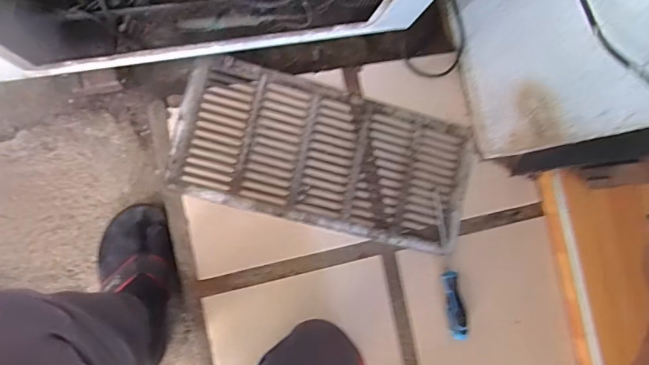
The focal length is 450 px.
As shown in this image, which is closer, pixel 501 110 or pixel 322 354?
pixel 322 354

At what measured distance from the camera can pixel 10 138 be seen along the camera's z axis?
68.9 cm

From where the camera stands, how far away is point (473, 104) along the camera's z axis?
0.80 m

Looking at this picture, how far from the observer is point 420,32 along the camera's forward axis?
0.84m

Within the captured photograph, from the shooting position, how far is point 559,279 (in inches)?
32.24

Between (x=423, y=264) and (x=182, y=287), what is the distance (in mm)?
400

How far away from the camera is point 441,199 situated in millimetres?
774

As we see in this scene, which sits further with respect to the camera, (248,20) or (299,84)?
(299,84)

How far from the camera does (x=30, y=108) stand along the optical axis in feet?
2.30

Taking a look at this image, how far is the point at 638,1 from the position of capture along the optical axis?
471mm

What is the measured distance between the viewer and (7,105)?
2.271ft

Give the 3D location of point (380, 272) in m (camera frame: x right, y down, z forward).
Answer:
(0.094, 0.151, 0.748)

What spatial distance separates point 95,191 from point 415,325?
0.57 m

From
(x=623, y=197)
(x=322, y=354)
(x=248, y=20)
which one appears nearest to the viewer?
(x=322, y=354)

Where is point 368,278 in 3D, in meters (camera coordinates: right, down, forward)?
(0.074, 0.160, 0.745)

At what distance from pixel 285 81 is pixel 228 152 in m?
0.15

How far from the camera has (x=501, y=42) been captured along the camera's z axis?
0.70 meters

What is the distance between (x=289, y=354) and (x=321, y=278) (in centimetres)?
16.0

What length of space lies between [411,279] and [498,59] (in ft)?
1.28

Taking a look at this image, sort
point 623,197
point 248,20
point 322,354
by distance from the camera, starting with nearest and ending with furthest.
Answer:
point 322,354 → point 248,20 → point 623,197

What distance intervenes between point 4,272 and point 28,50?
335 mm

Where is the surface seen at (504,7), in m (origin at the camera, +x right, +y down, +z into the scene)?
(0.273, -0.265, 0.676)

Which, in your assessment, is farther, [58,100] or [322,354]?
[58,100]
